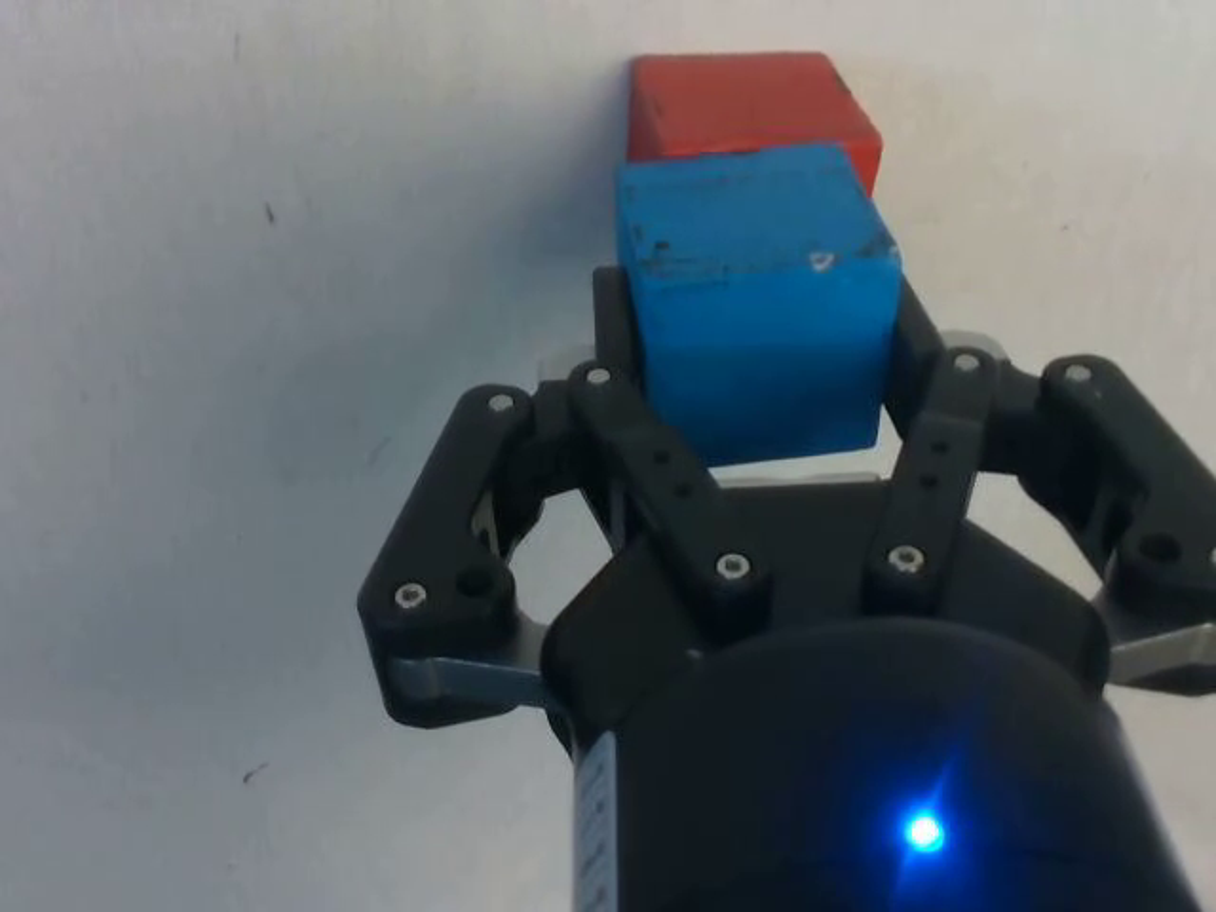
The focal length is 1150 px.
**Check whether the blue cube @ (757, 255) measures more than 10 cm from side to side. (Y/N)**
N

